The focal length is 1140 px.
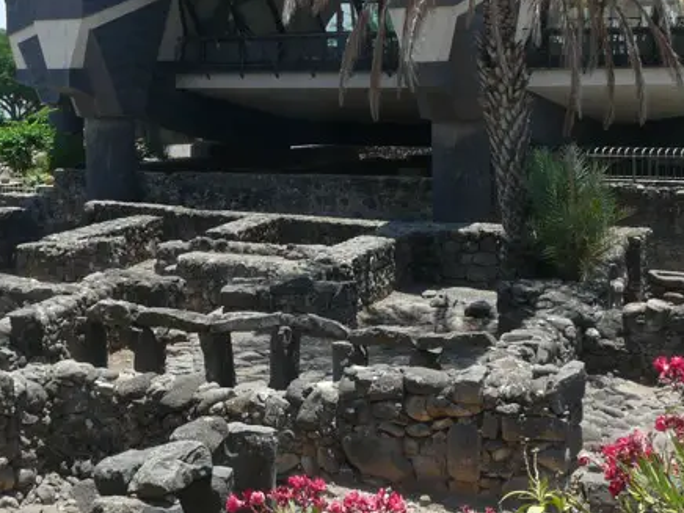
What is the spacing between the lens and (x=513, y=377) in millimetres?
8964

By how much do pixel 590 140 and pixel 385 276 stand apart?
12.8 m

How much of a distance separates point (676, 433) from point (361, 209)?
19.5m

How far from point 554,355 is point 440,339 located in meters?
1.19

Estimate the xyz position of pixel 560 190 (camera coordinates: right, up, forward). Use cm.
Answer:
(307, 94, 1615)

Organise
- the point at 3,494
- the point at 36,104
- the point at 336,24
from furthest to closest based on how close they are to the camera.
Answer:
the point at 36,104, the point at 336,24, the point at 3,494

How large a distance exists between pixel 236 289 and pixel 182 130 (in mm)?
15771

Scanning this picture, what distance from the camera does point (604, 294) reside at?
14.8 metres

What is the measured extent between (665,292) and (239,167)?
1553cm

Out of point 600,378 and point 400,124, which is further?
point 400,124

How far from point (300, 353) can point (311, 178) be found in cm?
1240

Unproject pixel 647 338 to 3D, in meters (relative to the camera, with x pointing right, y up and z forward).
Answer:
(3.33, -0.87, 12.81)

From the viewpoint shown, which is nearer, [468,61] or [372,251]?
[372,251]

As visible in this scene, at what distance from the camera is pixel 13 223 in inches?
836

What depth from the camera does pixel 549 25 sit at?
2470 centimetres

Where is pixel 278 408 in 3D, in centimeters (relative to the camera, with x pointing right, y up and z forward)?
(-48, -113, 874)

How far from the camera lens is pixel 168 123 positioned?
90.4 ft

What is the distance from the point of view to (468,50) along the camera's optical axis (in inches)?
857

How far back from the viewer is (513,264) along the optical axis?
649 inches

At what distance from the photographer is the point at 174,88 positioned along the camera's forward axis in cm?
2727

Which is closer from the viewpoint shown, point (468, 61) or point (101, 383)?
point (101, 383)

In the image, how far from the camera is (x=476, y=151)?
73.9 ft

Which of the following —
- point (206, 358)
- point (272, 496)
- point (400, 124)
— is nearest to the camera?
point (272, 496)
